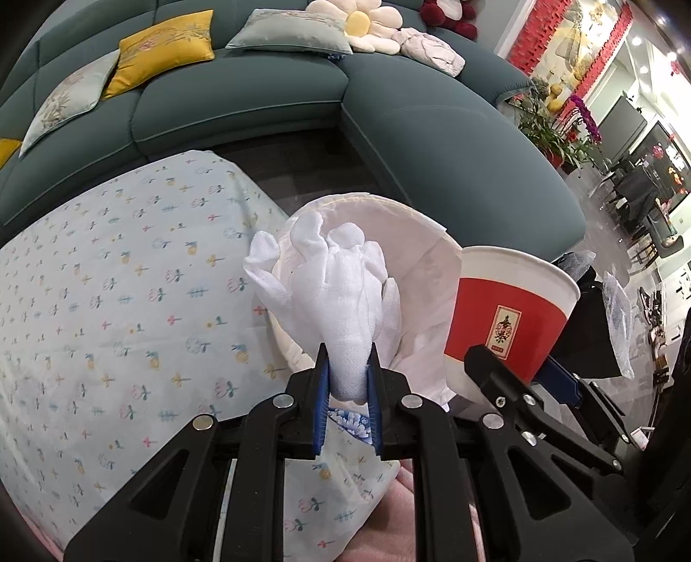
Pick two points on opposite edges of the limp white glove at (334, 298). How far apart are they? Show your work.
Actual size ≈ 6.8 cm
Edges: (288, 334), (384, 261)
Apparent size = sqrt((384 - 288)^2 + (334 - 261)^2) = 121 px
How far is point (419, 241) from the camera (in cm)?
35.1
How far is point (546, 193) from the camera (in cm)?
60.2
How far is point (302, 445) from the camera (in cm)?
6.3
